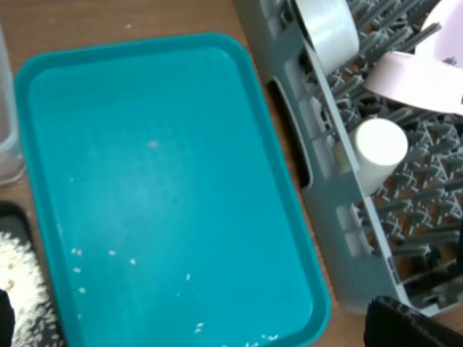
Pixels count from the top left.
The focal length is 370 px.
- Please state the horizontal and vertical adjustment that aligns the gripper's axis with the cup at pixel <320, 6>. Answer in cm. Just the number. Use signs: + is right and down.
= (14.5, -6.5)
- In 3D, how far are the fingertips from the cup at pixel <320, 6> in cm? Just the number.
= 41.7
